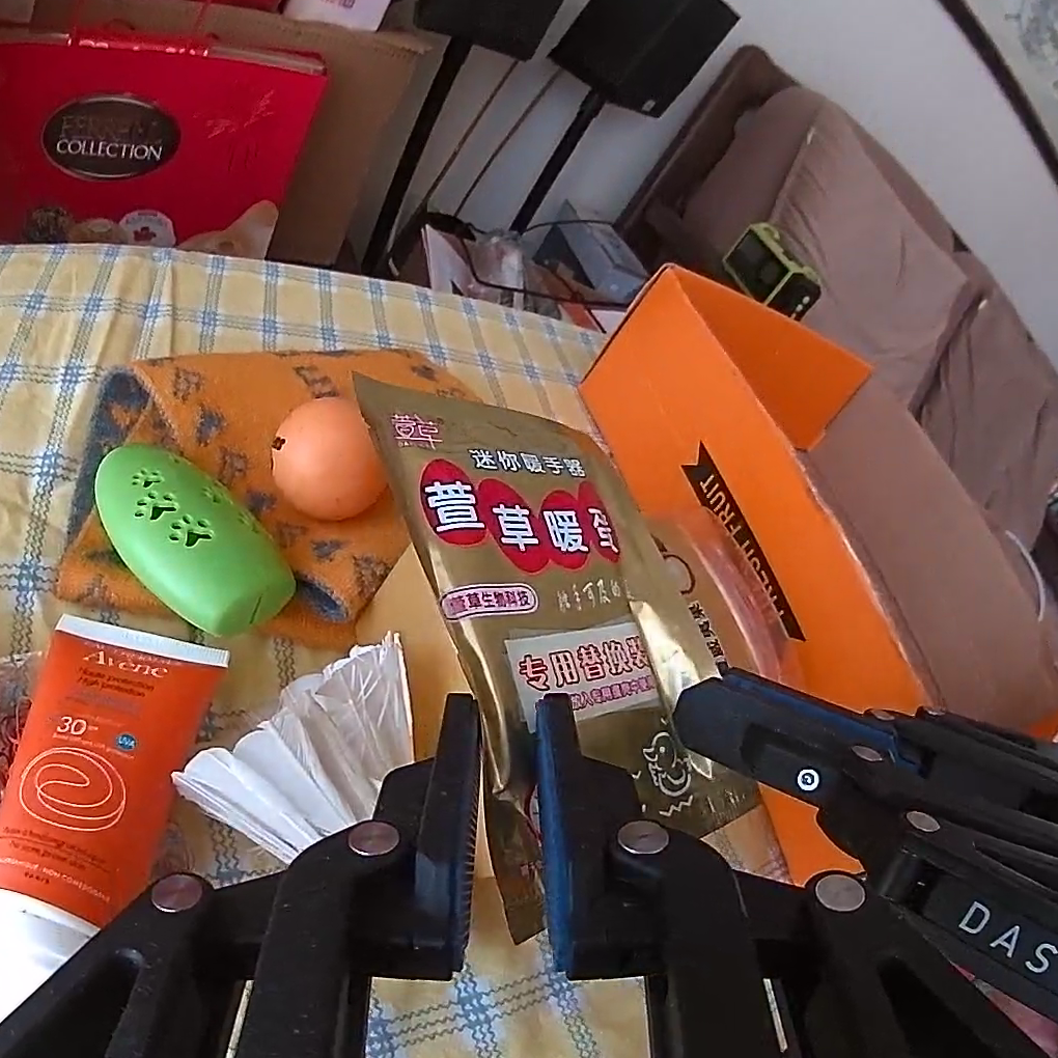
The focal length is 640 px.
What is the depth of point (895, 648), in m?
0.187
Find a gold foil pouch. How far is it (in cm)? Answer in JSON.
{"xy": [532, 589], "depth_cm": 13.8}
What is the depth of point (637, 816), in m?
0.087
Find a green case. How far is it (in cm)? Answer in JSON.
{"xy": [190, 537], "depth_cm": 15.3}
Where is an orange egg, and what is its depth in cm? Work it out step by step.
Pixel: (330, 460)
Endpoints: (304, 401), (343, 519)
Apparent size = √((343 - 304)² + (519 - 401)²) = 124 px
Real size ≈ 3.8 cm
Distance = focal length × real size / apparent size = 640 × 3.8 / 124 = 19.6 cm
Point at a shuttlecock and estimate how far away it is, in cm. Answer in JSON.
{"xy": [314, 755], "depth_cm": 12.2}
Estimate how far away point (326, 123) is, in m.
0.488
